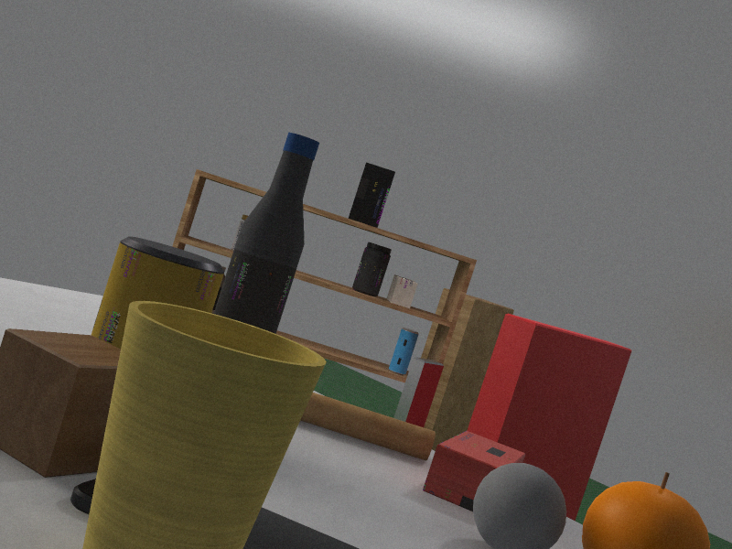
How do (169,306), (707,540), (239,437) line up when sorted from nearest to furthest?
(239,437) → (169,306) → (707,540)

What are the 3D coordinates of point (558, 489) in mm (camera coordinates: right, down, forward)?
(116, 130, 513)

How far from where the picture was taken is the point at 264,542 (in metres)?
0.397

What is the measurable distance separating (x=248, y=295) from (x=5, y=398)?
1.105ft

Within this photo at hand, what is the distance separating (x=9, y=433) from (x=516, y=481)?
284 mm

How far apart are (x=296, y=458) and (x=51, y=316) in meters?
0.341

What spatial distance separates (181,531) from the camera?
299 mm

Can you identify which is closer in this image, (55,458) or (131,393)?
(131,393)

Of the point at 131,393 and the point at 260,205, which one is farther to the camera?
the point at 260,205

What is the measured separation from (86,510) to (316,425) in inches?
12.76

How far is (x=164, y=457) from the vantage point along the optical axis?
0.967 feet

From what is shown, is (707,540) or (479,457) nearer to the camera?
(707,540)

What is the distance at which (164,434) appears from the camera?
0.965 feet

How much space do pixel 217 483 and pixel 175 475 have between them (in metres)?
0.015

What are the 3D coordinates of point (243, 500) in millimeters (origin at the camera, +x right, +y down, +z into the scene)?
(-44, 82, 309)

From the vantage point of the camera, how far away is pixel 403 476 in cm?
63.1

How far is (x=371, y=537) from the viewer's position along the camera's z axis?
47.5cm

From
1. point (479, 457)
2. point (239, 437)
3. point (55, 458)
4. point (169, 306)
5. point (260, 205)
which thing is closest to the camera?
point (239, 437)

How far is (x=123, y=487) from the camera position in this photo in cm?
30.1

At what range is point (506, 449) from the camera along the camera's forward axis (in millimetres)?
666

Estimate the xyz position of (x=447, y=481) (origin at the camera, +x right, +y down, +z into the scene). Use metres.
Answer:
(0.058, 0.147, 0.601)

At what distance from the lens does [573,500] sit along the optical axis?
2173 millimetres

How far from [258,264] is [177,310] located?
1.323 ft
